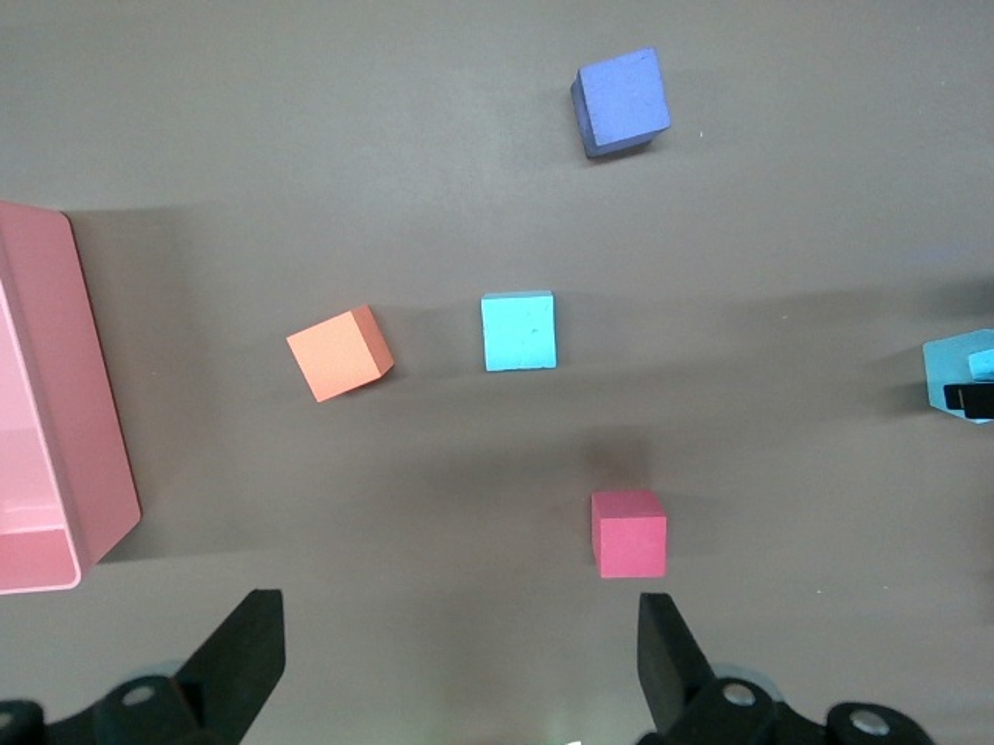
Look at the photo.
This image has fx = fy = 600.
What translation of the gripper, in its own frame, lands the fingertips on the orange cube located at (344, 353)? left by 12.0 centimetres, up by 5.4 centimetres, forward by 33.8 centimetres
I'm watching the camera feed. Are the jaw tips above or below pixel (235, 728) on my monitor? above
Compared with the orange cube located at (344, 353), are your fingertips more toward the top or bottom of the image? bottom
